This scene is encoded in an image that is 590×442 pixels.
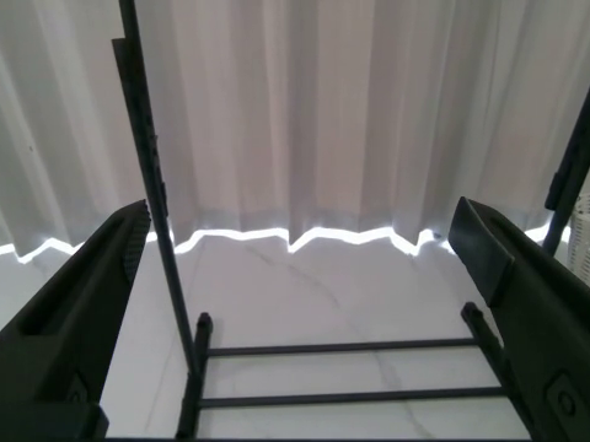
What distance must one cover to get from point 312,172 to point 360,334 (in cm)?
57.4

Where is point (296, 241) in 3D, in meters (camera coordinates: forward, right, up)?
(1.427, 0.005, -0.073)

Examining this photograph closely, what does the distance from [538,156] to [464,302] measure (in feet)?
1.876

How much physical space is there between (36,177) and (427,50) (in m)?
1.334

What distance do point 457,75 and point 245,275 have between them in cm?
87.7

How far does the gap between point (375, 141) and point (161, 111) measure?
0.689 meters

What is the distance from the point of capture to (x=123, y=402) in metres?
0.871

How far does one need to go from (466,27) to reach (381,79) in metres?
0.256

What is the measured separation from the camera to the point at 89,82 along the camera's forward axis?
1.182 metres

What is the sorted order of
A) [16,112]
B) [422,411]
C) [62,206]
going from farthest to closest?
[62,206] > [16,112] > [422,411]

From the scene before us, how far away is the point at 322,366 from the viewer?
3.171 ft

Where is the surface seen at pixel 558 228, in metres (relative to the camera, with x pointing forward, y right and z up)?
(0.744, 0.473, -0.015)

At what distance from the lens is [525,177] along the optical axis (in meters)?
1.385

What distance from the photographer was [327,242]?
1.422 m

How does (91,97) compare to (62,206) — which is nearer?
(91,97)

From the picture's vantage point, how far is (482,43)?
3.755ft

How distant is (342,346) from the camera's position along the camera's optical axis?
3.320ft

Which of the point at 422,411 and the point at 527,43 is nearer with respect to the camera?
the point at 422,411

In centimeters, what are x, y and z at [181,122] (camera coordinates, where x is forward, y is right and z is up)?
(126.4, -36.7, 31.9)

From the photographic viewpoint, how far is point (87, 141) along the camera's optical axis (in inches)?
51.35

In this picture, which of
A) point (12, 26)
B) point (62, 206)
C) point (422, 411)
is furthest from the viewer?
point (62, 206)

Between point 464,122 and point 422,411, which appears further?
point 464,122

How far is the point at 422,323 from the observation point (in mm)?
1092
